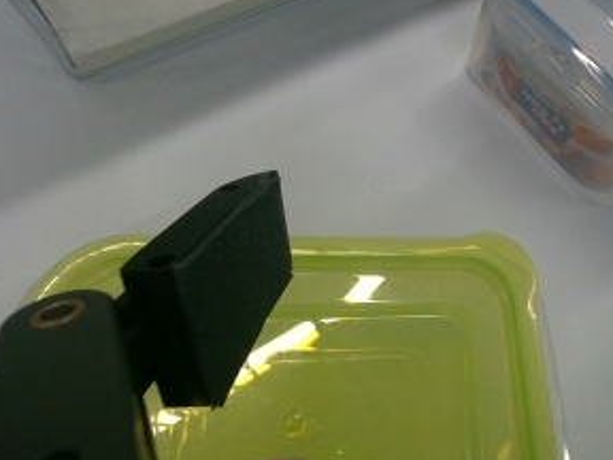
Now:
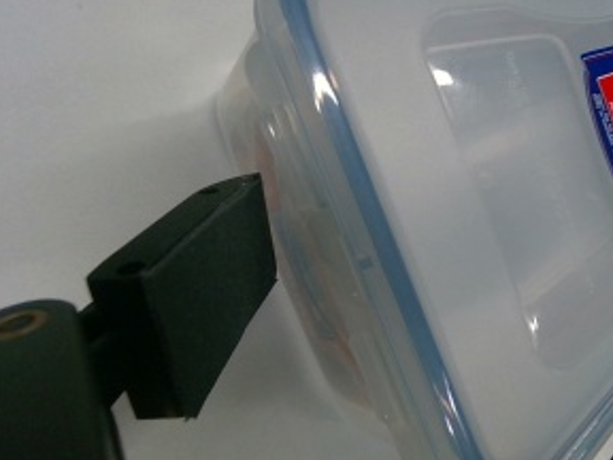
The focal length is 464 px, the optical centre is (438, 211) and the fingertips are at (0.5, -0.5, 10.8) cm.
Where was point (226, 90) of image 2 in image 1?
[471, 56]
